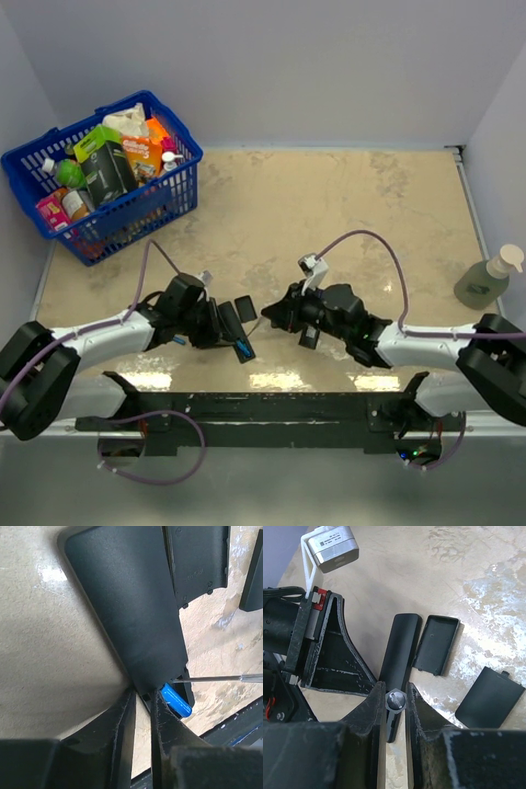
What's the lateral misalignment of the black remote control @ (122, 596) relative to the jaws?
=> Left: 0.6 cm.
